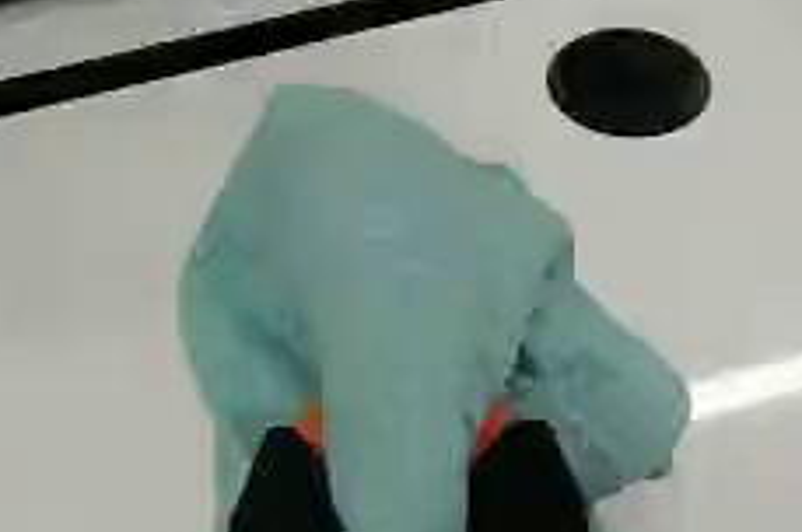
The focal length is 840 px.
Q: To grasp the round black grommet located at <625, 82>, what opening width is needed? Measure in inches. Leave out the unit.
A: 3.5
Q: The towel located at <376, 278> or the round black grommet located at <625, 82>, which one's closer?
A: towel
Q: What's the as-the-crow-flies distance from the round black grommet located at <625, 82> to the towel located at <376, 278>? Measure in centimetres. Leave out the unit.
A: 35.0
